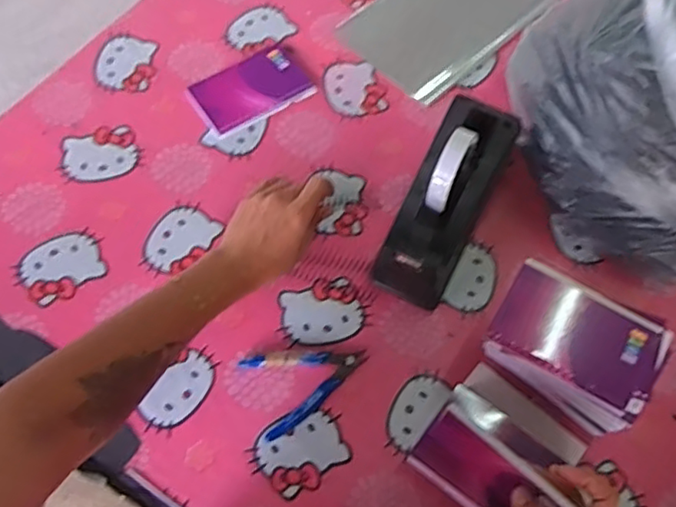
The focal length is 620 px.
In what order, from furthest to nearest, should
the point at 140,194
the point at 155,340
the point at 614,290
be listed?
the point at 140,194
the point at 614,290
the point at 155,340

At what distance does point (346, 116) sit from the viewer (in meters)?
0.762

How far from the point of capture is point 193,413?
613 mm

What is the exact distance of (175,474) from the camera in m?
0.588

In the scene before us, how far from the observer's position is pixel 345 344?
0.637m

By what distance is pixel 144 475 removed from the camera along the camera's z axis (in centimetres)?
58.7

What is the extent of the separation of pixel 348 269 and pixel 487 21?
1.260 ft

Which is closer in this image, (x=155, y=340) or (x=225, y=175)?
(x=155, y=340)

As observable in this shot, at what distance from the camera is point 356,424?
0.599 meters

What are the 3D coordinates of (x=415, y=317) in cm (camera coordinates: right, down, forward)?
(8.3, 6.8, 64.5)

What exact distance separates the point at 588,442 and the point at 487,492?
0.431 feet

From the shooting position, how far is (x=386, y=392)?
61.1cm

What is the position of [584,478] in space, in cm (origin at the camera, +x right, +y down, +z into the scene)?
(19.2, 17.5, 45.7)

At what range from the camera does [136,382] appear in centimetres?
50.6

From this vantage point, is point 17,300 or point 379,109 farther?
point 379,109

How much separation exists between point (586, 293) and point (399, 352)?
199 millimetres

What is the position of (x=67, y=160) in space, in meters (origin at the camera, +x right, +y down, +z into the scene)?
(-0.308, -0.105, 0.745)

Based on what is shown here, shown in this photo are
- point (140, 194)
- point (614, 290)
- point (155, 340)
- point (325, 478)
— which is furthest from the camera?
point (140, 194)

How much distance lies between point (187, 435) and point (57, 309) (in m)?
0.197

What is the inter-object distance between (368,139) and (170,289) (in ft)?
1.055

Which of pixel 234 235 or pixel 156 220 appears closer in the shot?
pixel 234 235

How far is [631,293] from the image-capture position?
2.129ft

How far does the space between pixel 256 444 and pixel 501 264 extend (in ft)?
1.046
